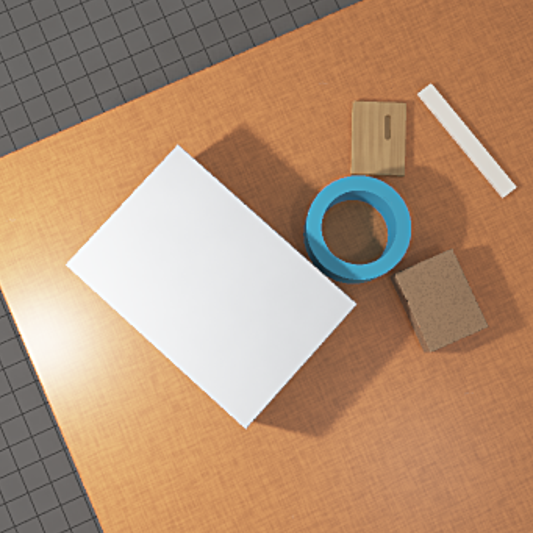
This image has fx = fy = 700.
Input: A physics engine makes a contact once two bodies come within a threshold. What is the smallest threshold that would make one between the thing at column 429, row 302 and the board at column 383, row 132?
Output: 9.2 centimeters
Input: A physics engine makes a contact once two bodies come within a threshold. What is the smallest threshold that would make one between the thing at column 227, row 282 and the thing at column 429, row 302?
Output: 5.4 centimeters
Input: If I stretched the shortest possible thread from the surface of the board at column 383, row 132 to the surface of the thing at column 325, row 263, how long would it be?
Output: 1.2 centimeters
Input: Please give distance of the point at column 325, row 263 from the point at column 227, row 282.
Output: 10.3 centimeters
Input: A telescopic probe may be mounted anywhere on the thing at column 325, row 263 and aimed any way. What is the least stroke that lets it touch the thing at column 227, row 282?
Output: 0.9 centimeters
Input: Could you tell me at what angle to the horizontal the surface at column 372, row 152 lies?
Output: 0°
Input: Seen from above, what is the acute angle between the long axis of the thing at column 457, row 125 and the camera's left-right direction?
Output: 52°
